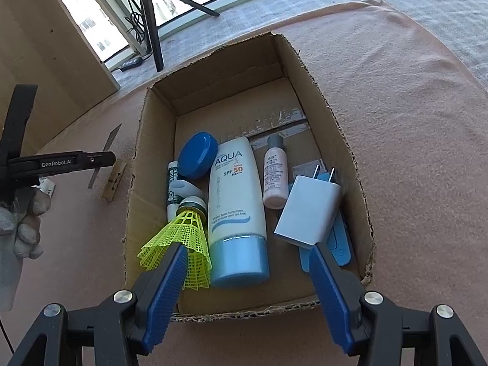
Q1. Sweeping your gaze from the left side of the picture, which of the blue lid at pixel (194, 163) or the small pink bottle at pixel (274, 191) would you notice later?
A1. The small pink bottle.

Q2. Suppose the robot spins its wrist half a turn around the camera's viewing axis. Would the white charger then appear right or left of the yellow shuttlecock?
A2. Left.

Q3. For someone opposite the camera, to bring the small pink bottle at pixel (274, 191) closer to the blue lid, should I say move it to your left or right?
A3. Right.

